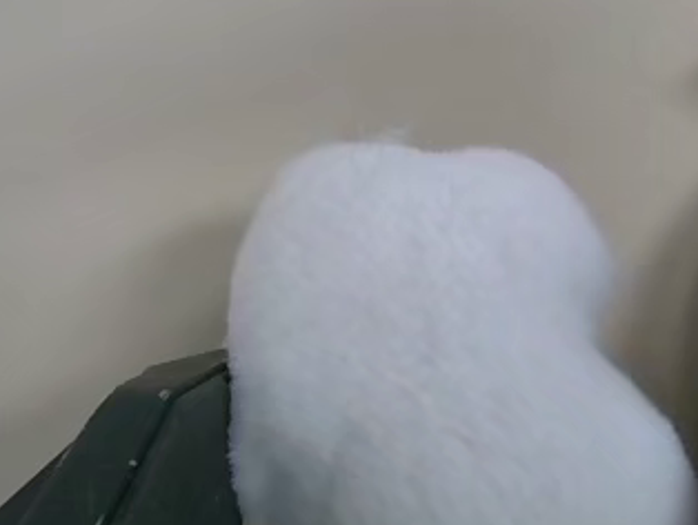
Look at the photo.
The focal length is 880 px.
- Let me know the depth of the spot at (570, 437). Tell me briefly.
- 8.3 cm, roughly.
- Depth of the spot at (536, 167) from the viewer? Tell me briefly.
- It's 10.3 cm away.
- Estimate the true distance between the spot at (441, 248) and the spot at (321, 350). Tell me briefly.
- roughly 1.6 cm
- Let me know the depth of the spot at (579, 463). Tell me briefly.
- The spot at (579, 463) sits about 8.2 cm away.
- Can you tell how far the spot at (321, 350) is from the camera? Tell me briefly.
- It's 8.7 cm away.
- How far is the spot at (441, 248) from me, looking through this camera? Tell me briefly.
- That's 9.0 cm.
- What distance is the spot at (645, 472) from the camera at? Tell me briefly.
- Its depth is about 8.5 cm.
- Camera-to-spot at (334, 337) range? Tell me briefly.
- Looks like 8.7 cm.
